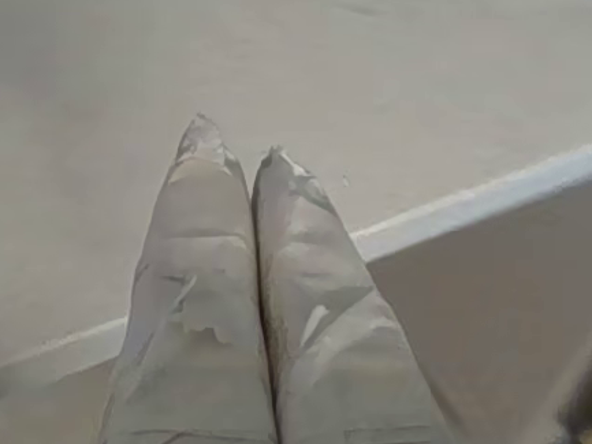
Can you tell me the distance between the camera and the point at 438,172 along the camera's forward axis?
0.633m

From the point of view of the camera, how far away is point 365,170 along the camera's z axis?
2.055ft

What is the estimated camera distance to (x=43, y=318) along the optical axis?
506 mm

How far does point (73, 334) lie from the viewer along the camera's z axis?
0.503 meters

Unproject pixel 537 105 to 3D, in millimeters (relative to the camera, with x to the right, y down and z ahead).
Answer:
(178, -87, 694)

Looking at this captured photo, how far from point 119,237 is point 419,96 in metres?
0.263

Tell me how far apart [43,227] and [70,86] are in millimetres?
138

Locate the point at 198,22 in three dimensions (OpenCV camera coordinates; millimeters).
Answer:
(-81, -161, 708)

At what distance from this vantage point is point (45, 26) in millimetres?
680

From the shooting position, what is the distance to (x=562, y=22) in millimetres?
769

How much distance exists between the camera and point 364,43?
71.7 cm

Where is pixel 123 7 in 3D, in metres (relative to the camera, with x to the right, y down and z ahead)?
(-0.143, -0.175, 0.709)

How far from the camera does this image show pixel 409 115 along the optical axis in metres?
0.670

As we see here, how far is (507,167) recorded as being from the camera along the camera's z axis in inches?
25.39
